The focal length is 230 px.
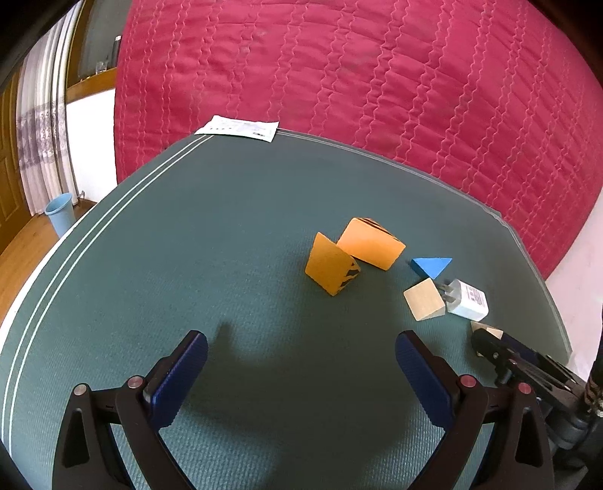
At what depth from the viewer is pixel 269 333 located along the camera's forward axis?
0.464 ft

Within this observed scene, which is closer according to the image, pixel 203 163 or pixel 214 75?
pixel 203 163

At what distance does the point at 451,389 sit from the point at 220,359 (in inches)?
4.66

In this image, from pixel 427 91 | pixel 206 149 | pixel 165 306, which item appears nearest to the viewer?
pixel 165 306

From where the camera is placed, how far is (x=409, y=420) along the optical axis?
11.5cm

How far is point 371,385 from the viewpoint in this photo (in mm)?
130

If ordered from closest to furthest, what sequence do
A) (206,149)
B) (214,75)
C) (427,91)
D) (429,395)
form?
(429,395)
(206,149)
(427,91)
(214,75)

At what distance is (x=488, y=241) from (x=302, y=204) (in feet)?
1.146

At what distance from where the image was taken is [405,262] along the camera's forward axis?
220mm

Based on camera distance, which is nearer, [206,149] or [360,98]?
[206,149]

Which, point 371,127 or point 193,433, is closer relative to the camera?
point 193,433

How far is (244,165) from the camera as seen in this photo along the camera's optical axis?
0.290 metres

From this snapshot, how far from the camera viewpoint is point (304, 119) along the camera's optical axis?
44.0cm

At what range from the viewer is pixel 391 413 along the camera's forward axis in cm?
11.7

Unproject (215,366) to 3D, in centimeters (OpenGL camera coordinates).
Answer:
(-5.1, -5.9, -11.8)

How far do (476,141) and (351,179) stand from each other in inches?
15.35

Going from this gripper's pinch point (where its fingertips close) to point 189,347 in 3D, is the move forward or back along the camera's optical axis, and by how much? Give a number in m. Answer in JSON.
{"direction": "back", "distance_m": 0.041}

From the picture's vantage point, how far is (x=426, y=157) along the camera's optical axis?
1.471 ft

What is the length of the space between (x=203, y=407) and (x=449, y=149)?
2.037 ft

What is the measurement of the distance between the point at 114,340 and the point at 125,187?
7.77 inches

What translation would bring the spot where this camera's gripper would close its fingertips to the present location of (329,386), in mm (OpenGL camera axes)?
(16, -39, 5)

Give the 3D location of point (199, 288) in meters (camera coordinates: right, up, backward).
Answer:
(-0.073, -0.017, -0.151)

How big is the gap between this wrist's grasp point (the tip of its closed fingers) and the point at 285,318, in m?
0.024

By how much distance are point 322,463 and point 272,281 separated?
0.418ft

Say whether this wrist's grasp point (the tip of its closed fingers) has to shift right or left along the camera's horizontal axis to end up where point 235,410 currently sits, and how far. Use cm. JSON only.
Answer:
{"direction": "left", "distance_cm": 3.6}

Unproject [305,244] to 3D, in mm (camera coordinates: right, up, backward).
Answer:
(3, 18, -206)

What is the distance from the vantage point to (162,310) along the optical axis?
0.431 feet
